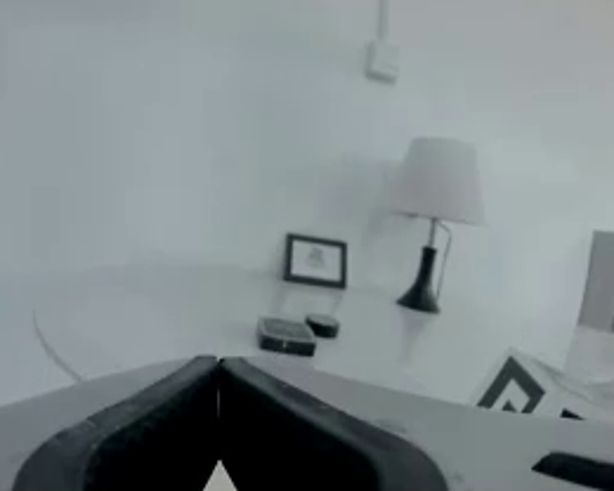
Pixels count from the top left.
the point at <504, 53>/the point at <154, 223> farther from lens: point at <504, 53>
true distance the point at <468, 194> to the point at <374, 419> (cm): 72.1
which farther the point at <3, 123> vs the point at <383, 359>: point at <3, 123>
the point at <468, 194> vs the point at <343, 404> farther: point at <468, 194>
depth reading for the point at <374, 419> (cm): 8.0
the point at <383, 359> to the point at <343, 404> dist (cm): 40.8
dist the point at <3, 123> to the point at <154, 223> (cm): 43.4
